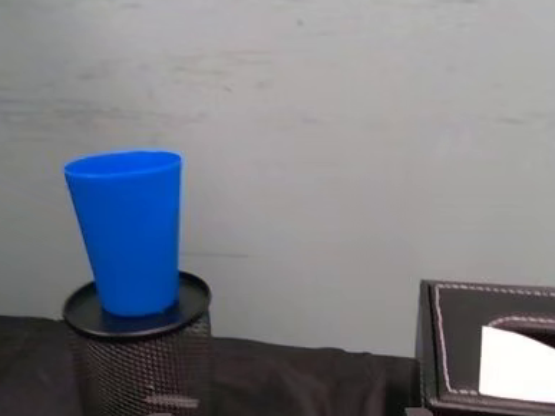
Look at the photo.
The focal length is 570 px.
**Is pixel (149,93) less than 41 cm away from where the picture was taken? Return a boolean.**
False

**What's the distance between pixel (481,258) and pixel (287,121), in centimetres? Leave out the unit.**
29.3

**Between pixel (481,258) and pixel (75,248), which is further from where the shot was taken?**
pixel (75,248)

**Give me the depth of pixel (217,93). Answer in centimetres. Leave out the unit.**
70.8

**Check if pixel (129,380) is closer to camera than pixel (151,109). Return a boolean.**
True

**What's the camera depth reading for pixel (287,121), in centimetres? Leave out the unit.**
70.1

